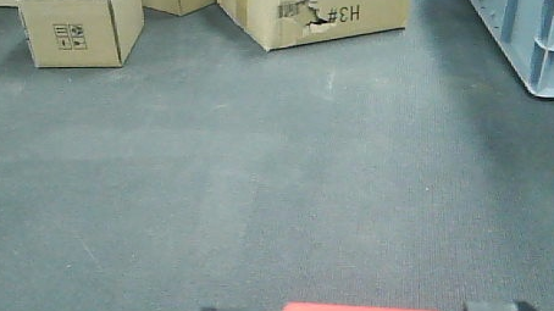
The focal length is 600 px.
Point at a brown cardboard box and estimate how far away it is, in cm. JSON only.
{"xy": [81, 12], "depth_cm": 77.9}
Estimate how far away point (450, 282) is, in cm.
50.2
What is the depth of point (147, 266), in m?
0.509
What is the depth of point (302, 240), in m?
0.540
